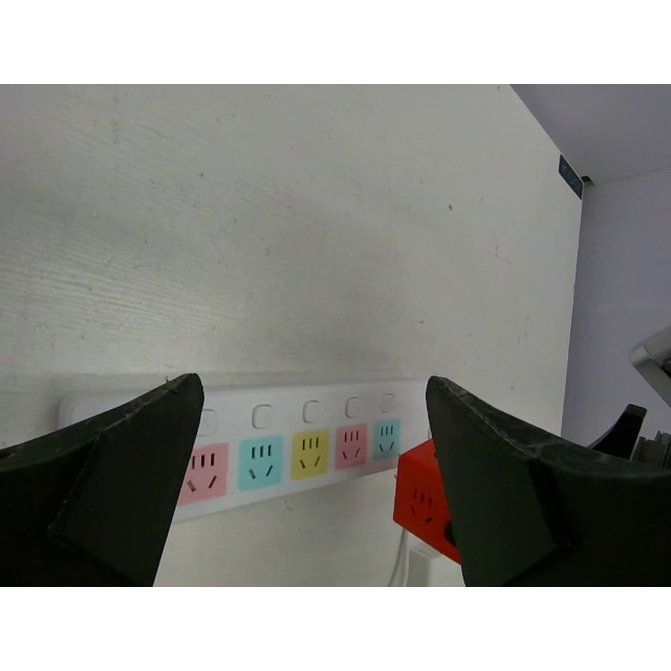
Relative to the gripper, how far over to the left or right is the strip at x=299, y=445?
0.016 metres to the left.

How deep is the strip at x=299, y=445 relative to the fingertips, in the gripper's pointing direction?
0.047 metres.

